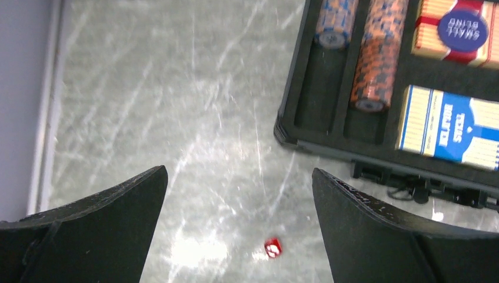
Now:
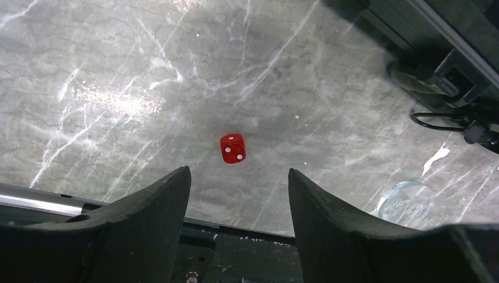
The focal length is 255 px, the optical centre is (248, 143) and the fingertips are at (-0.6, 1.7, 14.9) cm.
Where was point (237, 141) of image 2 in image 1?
[274, 242]
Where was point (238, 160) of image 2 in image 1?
[278, 255]
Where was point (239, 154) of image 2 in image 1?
[277, 250]
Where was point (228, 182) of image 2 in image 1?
[278, 275]
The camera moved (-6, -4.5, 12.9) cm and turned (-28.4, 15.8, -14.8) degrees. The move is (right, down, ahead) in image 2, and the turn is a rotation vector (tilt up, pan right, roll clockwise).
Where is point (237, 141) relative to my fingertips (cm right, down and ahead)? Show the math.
Match in image 1: (274, 242)
Lens distortion: small
Corrected for the turn = (274, 242) rotated by (28.4, -15.8, 14.8) degrees = (194, 106)
Disparity in x = 194 − 237 = -43 px
Pixels from centre = 194 − 248 = -54 px
Depth = (focal length × move right − pixels from centre × move ahead) / disparity = (255 × (-6) − (-54) × 12.9) / (-43) = (-1530 − (-696.6)) / (-43) = -833.4 / (-43) = 19.4 cm
Right of the camera = (x − centre x) × depth / focal length = (237 − 248) × 19.4 / 255 = -0.8 cm
Down from the camera = (y − centre y) × depth / focal length = (141 − 143) × 19.4 / 255 = -0.2 cm
Offset = (right, down, depth) − fingertips = (-0.8, -0.2, 19.4) − (-0.6, 1.7, 14.9) = (-0.2, -1.9, 4.5) cm
Between the fingers? no
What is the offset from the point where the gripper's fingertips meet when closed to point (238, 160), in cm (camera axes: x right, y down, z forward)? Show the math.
Match in image 1: (278, 255)
Lens distortion: small
Corrected for the turn = (278, 255) rotated by (28.4, -15.8, 14.8) degrees = (195, 118)
Disparity in x = 195 − 238 = -43 px
Pixels from centre = 195 − 248 = -53 px
Depth = (focal length × move right − pixels from centre × move ahead) / disparity = (255 × (-6) − (-53) × 12.9) / (-43) = (-1530 − (-683.7)) / (-43) = -846.3 / (-43) = 19.7 cm
Right of the camera = (x − centre x) × depth / focal length = (238 − 248) × 19.7 / 255 = -0.8 cm
Down from the camera = (y − centre y) × depth / focal length = (160 − 143) × 19.7 / 255 = 1.3 cm
Offset = (right, down, depth) − fingertips = (-0.8, 1.3, 19.7) − (-0.6, 1.7, 14.9) = (-0.2, -0.4, 4.8) cm
Between the fingers? no
